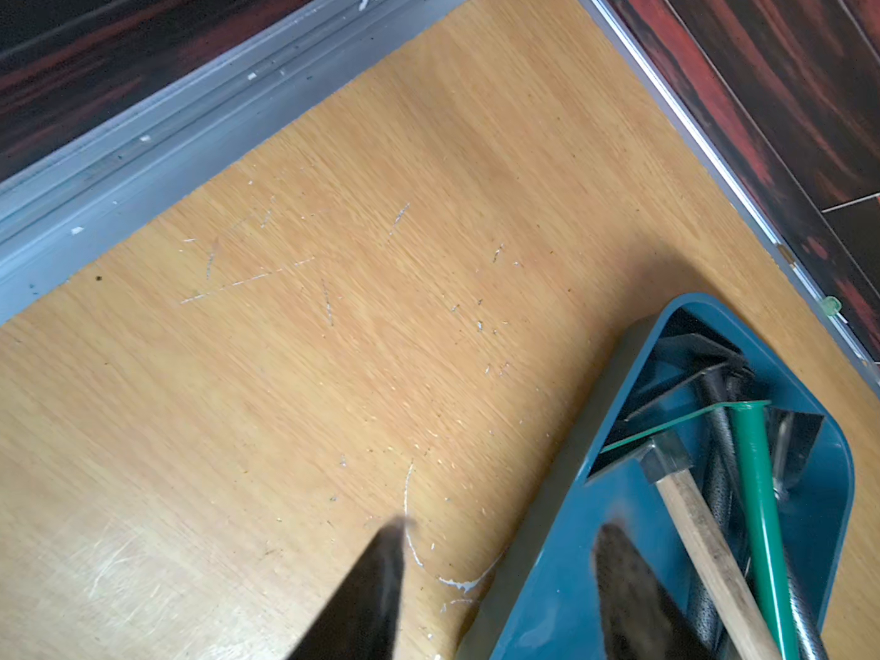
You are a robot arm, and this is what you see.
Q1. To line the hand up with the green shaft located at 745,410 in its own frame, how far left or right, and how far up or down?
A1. right 20.0 cm; down 12.8 cm

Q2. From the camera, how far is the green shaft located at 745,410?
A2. approximately 32.7 cm

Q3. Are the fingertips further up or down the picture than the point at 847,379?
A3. down

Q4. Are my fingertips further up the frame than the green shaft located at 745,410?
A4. no

